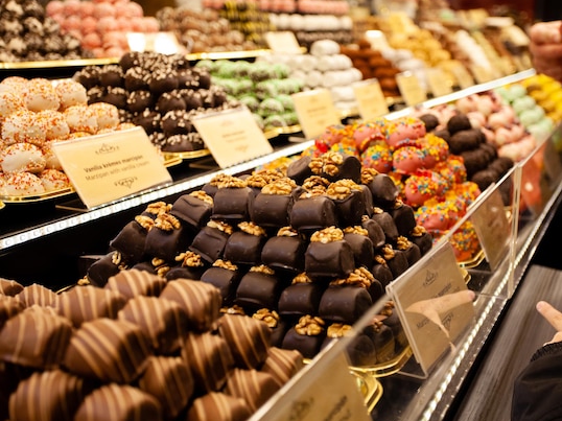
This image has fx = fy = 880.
Q: How much is the width of the striped chocolate truffle located at column 108, row 351?
A: The striped chocolate truffle located at column 108, row 351: about 3.1 cm.
Q: Which is the more faraway one, the white label card located at column 432, row 304 or the striped chocolate truffle located at column 108, row 351?
A: The white label card, I'd say.
Q: Checking: how far is the white label card located at column 432, row 304 from the striped chocolate truffle located at column 108, row 351?
A: They're about 21.7 cm apart.
